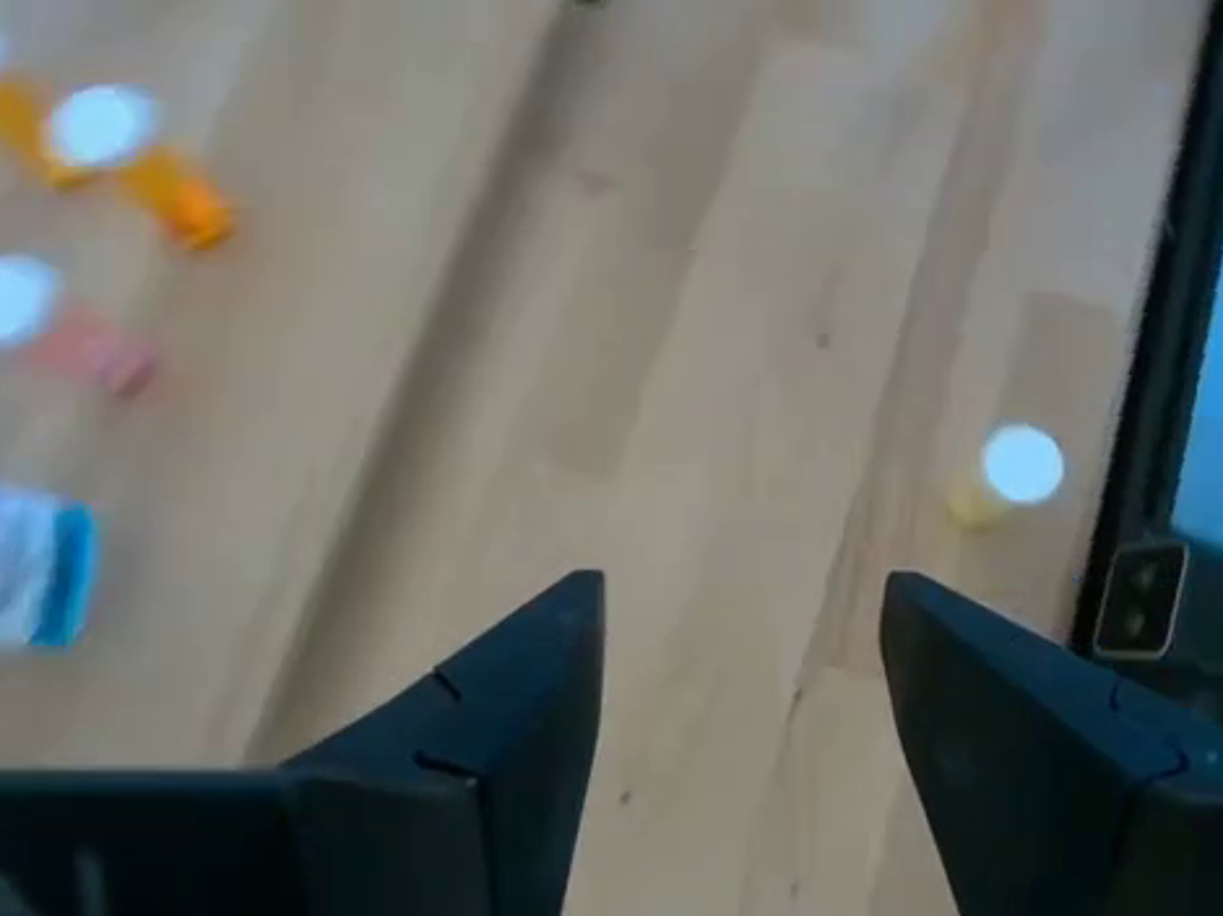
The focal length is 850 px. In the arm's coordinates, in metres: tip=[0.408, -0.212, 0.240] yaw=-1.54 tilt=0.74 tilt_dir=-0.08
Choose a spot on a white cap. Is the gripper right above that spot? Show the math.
White cap: pixel (102, 126)
Going straight down, the gripper lands at: (630, 754)
Offset right in the image ~ -0.179 m
Offset up in the image ~ 0.181 m
Image right, in the arm's axes = (cos(yaw), sin(yaw)) = (cos(-1.54), sin(-1.54)) = (0.031, -1.000)
Image up, in the arm's axes = (-sin(yaw), cos(yaw)) = (1.000, 0.031)
Move = offset right * image right + offset up * image up = -0.179 * (0.031, -1.000) + 0.181 * (1.000, 0.031) = (0.175, 0.185) m
Target = tip + move = (0.408, -0.212) + (0.175, 0.185) = (0.583, -0.027) m
Length of the move = sqrt(0.175**2 + 0.185**2) = 0.255 m
Lined up (within 0.02 m)? 0.255 >= 0.02, so no
